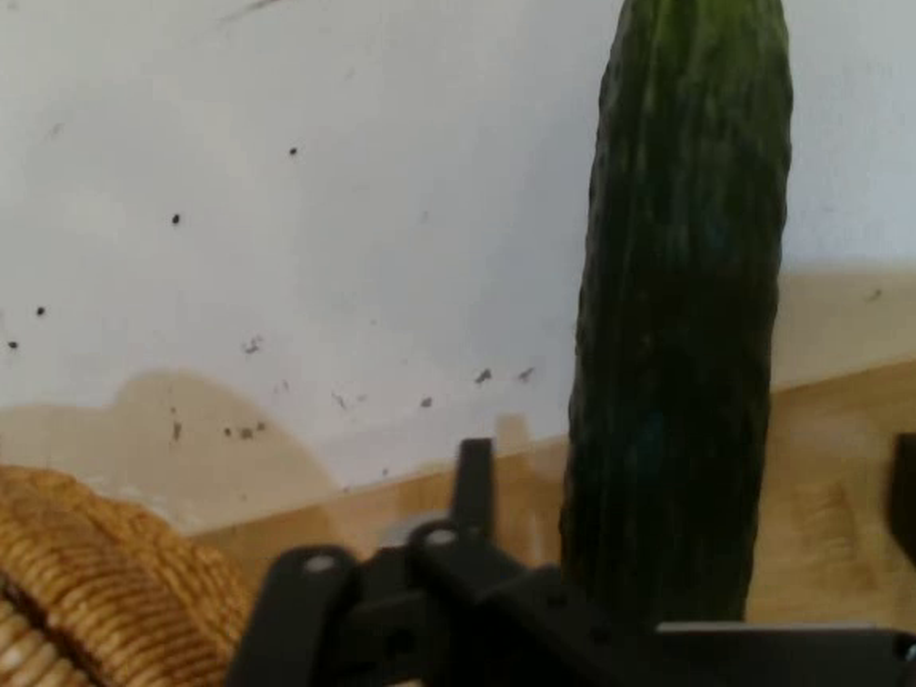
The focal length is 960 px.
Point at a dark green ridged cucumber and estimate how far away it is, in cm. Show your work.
Location: (695, 101)
Edge pixels: (585, 265), (776, 281)
Span in pixels = sqrt((776 - 585)**2 + (281 - 265)**2) = 192 px
True span ~ 3.7 cm
Distance = focal length * true span / span in pixels = 960 * 3.7 / 192 = 18.5 cm
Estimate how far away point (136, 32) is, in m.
0.286
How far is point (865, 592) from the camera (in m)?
0.202
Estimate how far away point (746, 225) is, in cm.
18.4
